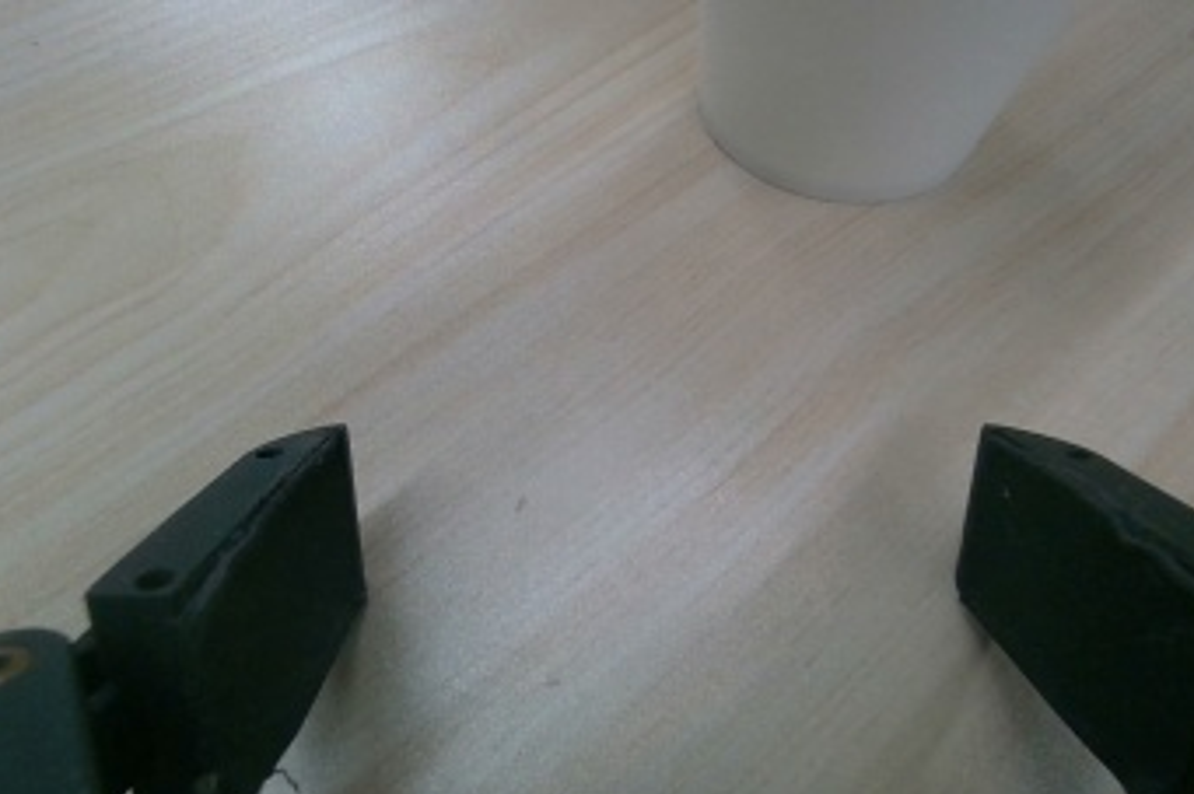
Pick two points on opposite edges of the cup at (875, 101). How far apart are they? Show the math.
Actual size ≈ 5.1 cm
Endpoints: (702, 101), (1006, 101)
Apparent size = 1006 - 702 = 304 px
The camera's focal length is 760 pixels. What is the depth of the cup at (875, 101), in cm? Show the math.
Depth = focal length · actual size / apparent size = 760 · 5.1 / 304 = 12.7 cm
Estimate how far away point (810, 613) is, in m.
0.101
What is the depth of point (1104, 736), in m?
0.069
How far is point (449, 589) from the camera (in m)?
0.103
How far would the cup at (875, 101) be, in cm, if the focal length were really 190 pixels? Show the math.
Depth = focal length · actual size / apparent size = 190 · 5.1 / 304 = 3.2 cm
